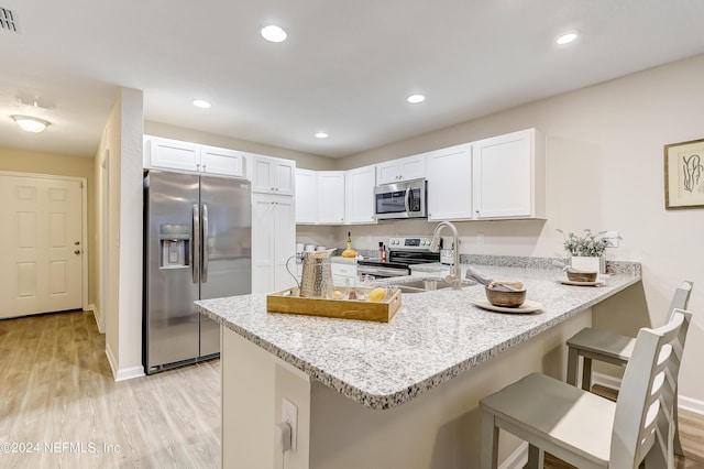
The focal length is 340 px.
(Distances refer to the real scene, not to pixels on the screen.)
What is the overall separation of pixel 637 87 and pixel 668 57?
0.83ft

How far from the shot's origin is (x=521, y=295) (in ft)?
4.35

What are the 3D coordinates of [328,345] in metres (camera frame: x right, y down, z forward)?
(-0.06, 0.29, 0.88)

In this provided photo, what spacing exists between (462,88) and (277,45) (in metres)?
1.61

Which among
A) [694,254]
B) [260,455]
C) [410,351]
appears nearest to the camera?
[410,351]

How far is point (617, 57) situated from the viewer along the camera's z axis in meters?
2.42

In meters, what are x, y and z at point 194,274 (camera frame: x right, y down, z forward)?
(-1.50, 0.38, 3.18)

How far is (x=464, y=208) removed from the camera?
11.4 ft

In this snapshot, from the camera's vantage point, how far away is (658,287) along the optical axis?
2.54 meters

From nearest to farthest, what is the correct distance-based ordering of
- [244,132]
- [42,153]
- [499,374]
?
[499,374], [244,132], [42,153]

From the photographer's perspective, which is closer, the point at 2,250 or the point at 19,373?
the point at 19,373

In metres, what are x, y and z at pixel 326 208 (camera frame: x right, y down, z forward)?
(-0.39, -0.39, 5.03)

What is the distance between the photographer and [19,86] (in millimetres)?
2865

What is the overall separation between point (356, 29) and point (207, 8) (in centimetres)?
87

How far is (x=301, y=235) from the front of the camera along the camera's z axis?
5191 millimetres

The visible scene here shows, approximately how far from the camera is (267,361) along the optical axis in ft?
3.80

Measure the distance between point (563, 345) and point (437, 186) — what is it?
2.08 m

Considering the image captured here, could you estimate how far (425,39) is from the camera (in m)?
2.19

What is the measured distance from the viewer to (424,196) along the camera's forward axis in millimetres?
3805

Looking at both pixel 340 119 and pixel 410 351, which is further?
pixel 340 119

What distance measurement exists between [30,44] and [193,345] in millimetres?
2586

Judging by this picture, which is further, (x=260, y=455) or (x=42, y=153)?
(x=42, y=153)

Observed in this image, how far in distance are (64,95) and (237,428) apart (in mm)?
3440
